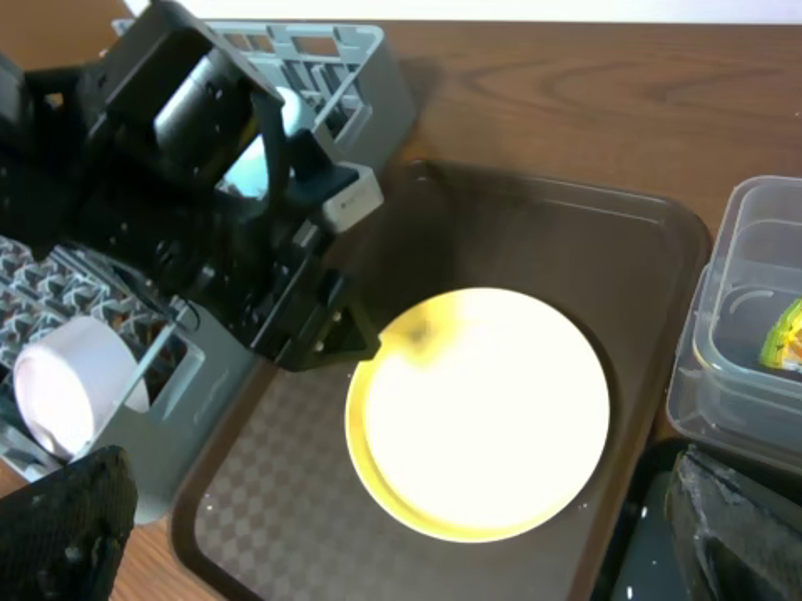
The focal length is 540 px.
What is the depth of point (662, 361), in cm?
37.4
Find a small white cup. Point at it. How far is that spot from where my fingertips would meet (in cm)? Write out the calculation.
Where the fingertips would meet: at (393, 497), depth ≈ 9.5 cm
Small white cup: at (74, 369), depth ≈ 39.5 cm
Ahead = object depth − fingertip depth = 39.5 − 9.5 = 30.0 cm
Right of the fingertips ≈ -23.4 cm
Down from the fingertips ≈ 1.8 cm
Straight-line distance = √(ahead² + right² + down²) = √(30.0² + (-23.4)² + 1.8²) = 38.1 cm
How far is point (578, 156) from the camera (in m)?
0.495
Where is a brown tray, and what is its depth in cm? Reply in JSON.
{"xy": [286, 535], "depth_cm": 39.1}
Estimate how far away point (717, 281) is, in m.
0.293
